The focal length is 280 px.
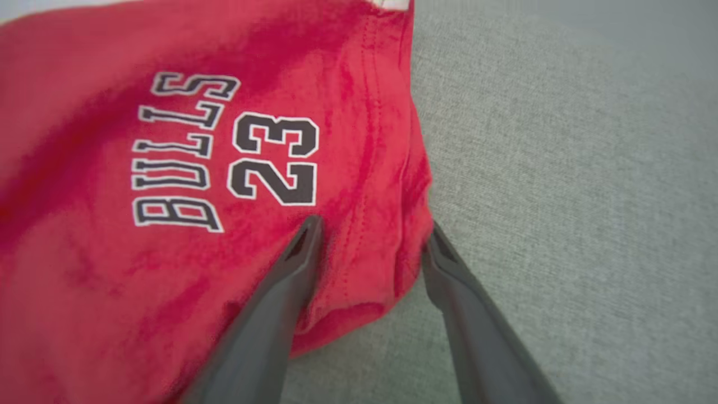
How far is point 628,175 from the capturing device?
4.91 inches

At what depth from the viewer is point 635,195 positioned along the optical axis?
12.1 cm

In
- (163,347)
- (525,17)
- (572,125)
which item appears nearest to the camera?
(163,347)

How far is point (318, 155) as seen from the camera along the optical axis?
0.114m

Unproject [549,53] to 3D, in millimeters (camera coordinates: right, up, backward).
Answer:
(108, 83, -153)

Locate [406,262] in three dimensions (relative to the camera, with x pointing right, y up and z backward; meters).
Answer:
(0.017, -0.022, -0.100)

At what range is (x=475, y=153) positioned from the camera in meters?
0.122

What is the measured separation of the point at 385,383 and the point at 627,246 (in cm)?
11.4

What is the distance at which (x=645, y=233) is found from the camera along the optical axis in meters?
0.115

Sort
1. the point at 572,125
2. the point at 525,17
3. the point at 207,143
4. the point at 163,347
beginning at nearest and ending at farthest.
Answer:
the point at 163,347
the point at 207,143
the point at 572,125
the point at 525,17

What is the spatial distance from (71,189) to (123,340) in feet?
0.198

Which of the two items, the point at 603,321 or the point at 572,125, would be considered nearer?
the point at 603,321

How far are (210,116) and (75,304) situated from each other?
0.081 metres

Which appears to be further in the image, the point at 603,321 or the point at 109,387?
the point at 603,321

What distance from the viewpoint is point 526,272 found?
105mm

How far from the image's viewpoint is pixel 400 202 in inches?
4.14

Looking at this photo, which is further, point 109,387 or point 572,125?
point 572,125

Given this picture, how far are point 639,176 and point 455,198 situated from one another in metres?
0.094

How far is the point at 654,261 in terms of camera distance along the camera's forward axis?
0.362ft

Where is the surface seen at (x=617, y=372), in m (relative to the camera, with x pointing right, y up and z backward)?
(0.093, -0.062, -0.095)

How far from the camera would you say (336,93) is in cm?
12.6

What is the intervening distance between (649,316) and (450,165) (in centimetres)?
9.7

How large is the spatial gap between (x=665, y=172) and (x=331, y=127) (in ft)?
0.531
